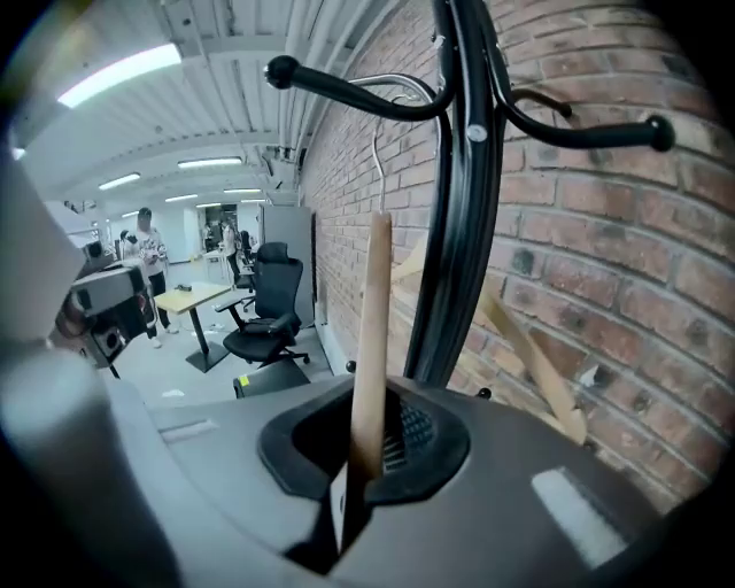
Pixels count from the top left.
What is the range offset of point column 490, row 339 behind point column 480, row 169?
(1) 10.0 centimetres
(2) 20.2 centimetres
(3) 14.2 centimetres
2
Does point column 448, row 264 lie farther from the camera than point column 249, row 306?
(1) No
(2) Yes
1
What is the Euclidean distance between point column 505, row 207 and point column 448, row 264?
(1) 23.9 centimetres
(2) 16.2 centimetres
1
Next, the distance between point column 490, row 339 and point column 480, row 169.
(1) 14.8 centimetres
(2) 30.8 centimetres
2
Distance, point column 339, row 255 to point column 249, row 306?
(1) 138.7 centimetres
(2) 227.0 centimetres
(3) 371.3 centimetres
(4) 84.8 centimetres
2
Point column 482, row 225 vs point column 505, row 207, which is nearer the lens?
(1) point column 505, row 207
(2) point column 482, row 225
2
depth from camera for point column 339, row 255
(1) 108.2 centimetres
(2) 60.0 centimetres
1
